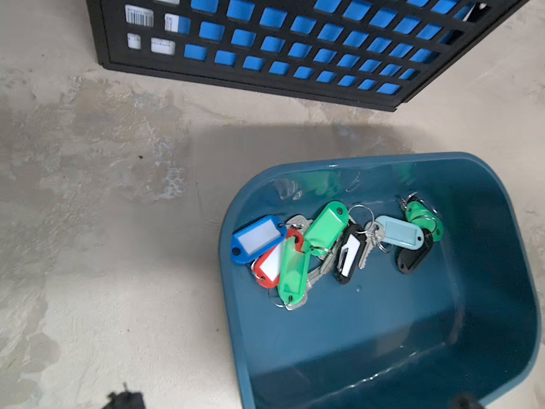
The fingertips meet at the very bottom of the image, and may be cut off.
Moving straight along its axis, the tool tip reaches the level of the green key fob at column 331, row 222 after 0.160 meters.
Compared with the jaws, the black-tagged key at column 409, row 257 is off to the right.
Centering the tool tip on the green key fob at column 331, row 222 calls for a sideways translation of 0.027 meters to the right.
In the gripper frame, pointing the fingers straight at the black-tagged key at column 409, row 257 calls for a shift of 0.101 meters to the right and 0.062 meters down.
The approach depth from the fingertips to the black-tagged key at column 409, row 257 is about 0.180 meters.
